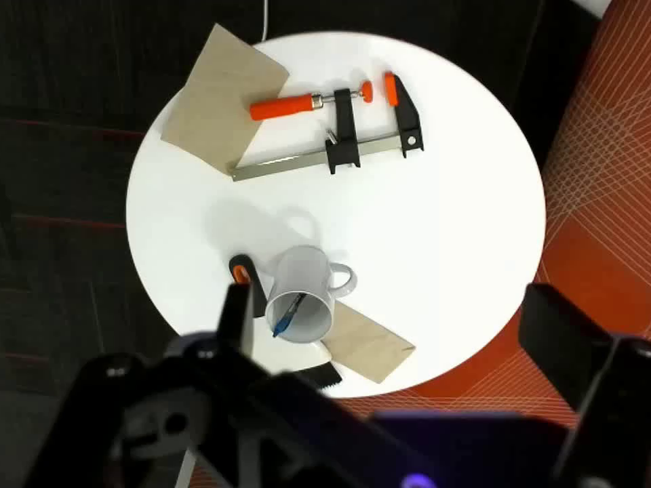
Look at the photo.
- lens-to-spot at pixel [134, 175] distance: 68 cm.
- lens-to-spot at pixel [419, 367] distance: 86 cm.
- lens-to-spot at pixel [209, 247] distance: 74 cm.
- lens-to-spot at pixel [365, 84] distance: 61 cm.
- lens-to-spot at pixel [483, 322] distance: 81 cm.
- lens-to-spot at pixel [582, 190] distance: 96 cm.
